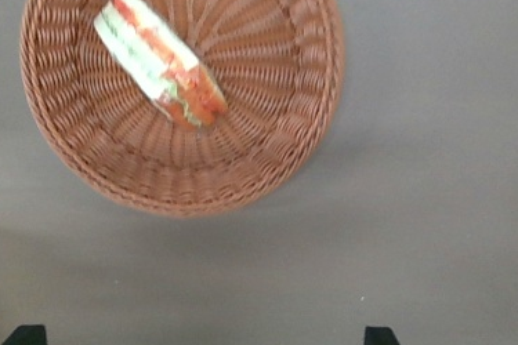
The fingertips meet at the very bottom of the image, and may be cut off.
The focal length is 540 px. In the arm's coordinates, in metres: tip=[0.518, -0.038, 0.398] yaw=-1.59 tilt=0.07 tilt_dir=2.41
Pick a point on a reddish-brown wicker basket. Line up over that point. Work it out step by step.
Reddish-brown wicker basket: pixel (272, 123)
Spot straight below the gripper: (252, 132)
Offset right in the image ≈ 0.021 m
Offset up in the image ≈ 0.009 m
Image right, in the arm's axes = (cos(yaw), sin(yaw)) = (cos(-1.59), sin(-1.59)) = (-0.019, -1.000)
Image up, in the arm's axes = (-sin(yaw), cos(yaw)) = (1.000, -0.019)
Move = offset right × image right + offset up × image up = 0.021 × (-0.019, -1.000) + 0.009 × (1.000, -0.019) = (0.009, -0.021) m
New position = tip + move = (0.518, -0.038) + (0.009, -0.021) = (0.527, -0.059) m
Distance to move = √(0.009² + (-0.021)²) = 0.023 m
Lined up before the move (within 0.02 m)? 0.023 ≥ 0.02, so no
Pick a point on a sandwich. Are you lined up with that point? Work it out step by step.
Sandwich: pixel (162, 75)
Spot straight below the gripper: (252, 132)
Offset right in the image ≈ -0.066 m
Offset up in the image ≈ 0.064 m
Image right, in the arm's axes = (cos(yaw), sin(yaw)) = (cos(-1.59), sin(-1.59)) = (-0.019, -1.000)
Image up, in the arm's axes = (-sin(yaw), cos(yaw)) = (1.000, -0.019)
Move = offset right × image right + offset up × image up = -0.066 × (-0.019, -1.000) + 0.064 × (1.000, -0.019) = (0.065, 0.065) m
New position = tip + move = (0.518, -0.038) + (0.065, 0.065) = (0.583, 0.027) m
Distance to move = √(0.065² + 0.065²) = 0.092 m
Lined up (within 0.02 m)? 0.092 ≥ 0.02, so no
